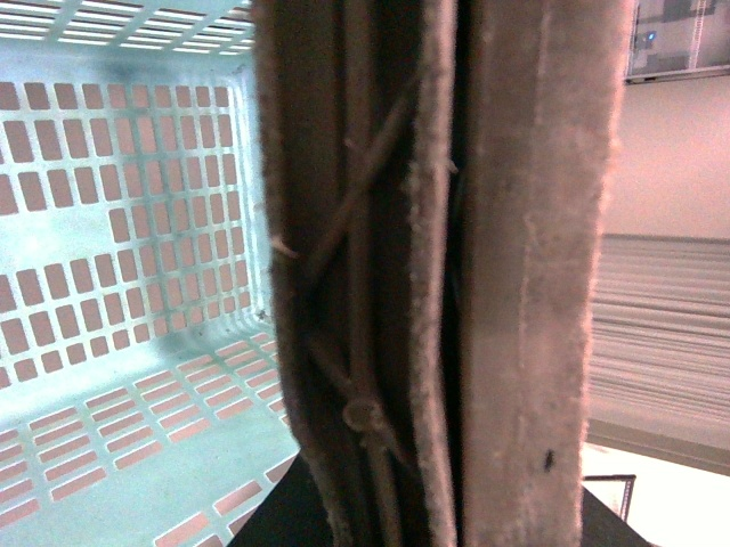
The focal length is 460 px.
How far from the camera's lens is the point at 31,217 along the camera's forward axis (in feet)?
0.890

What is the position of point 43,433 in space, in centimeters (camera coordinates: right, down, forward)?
(-20.3, 9.7, 28.5)

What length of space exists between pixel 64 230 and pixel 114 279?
0.044 meters

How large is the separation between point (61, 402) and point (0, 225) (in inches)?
4.82

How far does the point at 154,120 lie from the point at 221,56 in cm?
6.2

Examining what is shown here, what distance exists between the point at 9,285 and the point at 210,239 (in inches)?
5.04

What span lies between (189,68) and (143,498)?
0.268 metres

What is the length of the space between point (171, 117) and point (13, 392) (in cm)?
20.5

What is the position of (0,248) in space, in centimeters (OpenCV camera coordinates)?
(-21.5, -1.8, 26.6)

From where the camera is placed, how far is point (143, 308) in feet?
1.078

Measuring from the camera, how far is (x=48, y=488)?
0.822ft

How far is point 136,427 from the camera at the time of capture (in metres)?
0.290

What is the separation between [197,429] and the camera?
0.289 m

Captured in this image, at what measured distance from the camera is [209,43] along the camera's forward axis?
0.920ft

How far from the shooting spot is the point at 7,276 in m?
0.271

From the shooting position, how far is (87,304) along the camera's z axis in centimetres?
30.4

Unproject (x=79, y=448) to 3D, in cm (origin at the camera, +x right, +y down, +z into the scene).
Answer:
(-17.5, 10.3, 27.6)

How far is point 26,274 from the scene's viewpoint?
0.909ft
